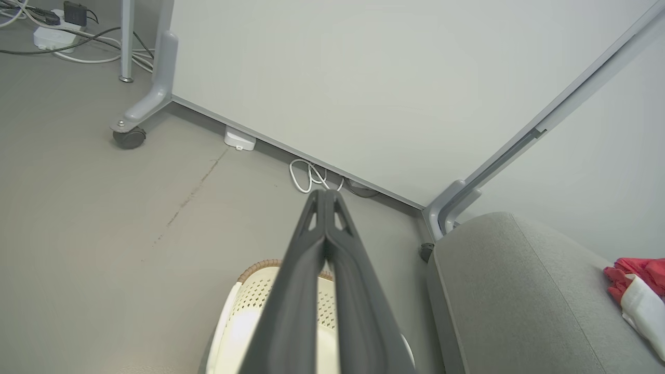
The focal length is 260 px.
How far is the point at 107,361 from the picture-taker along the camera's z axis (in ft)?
1.120

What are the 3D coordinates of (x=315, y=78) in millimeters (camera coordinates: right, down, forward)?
(-43, -260, 655)

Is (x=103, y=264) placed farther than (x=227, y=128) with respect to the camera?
No

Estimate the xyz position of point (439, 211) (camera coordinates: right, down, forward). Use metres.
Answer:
(0.398, 0.123, 0.930)

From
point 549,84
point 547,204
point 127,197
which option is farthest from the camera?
point 547,204

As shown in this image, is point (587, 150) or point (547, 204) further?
point (547, 204)

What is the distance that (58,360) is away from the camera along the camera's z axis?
12.44 inches

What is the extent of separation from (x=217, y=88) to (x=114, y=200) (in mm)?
366

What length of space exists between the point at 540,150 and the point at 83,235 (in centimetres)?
114.3

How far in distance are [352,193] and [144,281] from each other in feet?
2.102

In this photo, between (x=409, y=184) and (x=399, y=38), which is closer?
(x=399, y=38)

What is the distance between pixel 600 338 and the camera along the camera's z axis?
357mm

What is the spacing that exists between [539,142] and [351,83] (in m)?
0.589

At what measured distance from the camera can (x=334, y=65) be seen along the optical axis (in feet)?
2.076

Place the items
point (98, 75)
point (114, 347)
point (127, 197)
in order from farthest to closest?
point (98, 75)
point (127, 197)
point (114, 347)

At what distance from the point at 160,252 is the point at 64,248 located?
14.7 centimetres

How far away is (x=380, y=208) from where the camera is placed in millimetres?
929

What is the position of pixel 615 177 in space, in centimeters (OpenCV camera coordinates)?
(93.5, -0.1, 78.5)

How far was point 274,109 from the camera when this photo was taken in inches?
28.11

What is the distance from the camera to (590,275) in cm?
47.1

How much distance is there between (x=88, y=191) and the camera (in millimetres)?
488

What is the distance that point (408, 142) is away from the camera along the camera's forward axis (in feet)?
2.504

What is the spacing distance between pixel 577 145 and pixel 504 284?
56.1 cm
